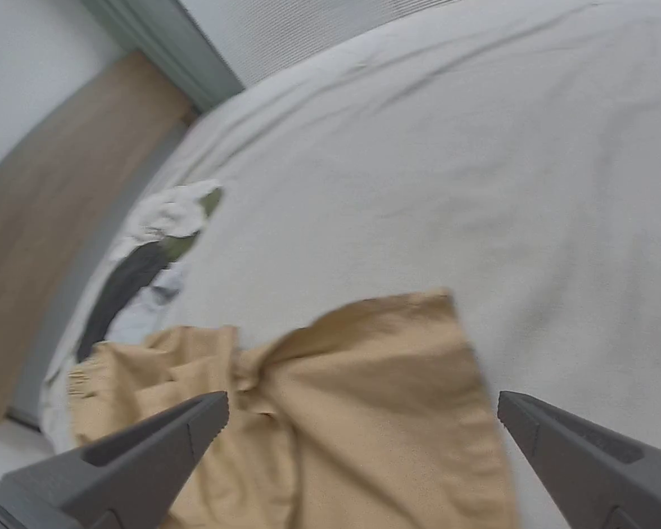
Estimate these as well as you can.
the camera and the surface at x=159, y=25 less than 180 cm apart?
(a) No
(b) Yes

b

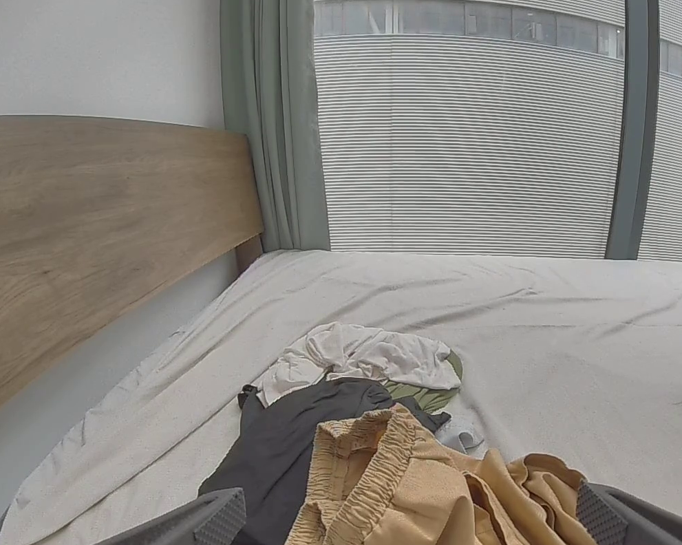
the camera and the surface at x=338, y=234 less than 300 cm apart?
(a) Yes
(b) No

a

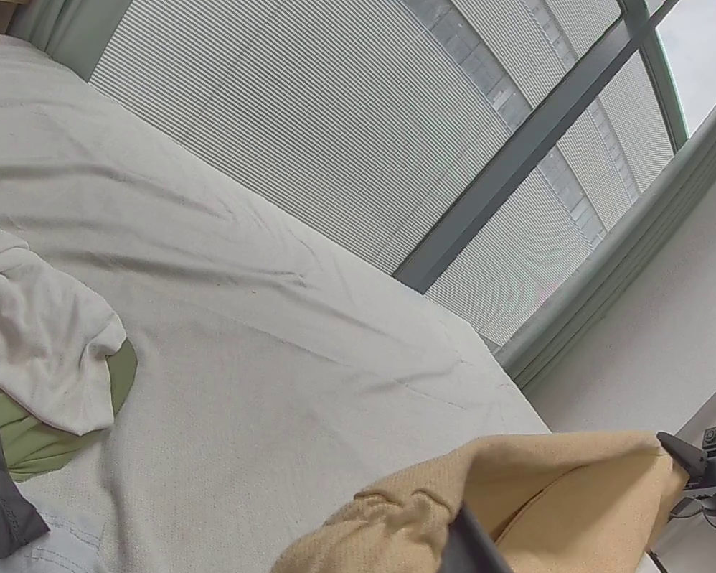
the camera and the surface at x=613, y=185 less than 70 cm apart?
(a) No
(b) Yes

a

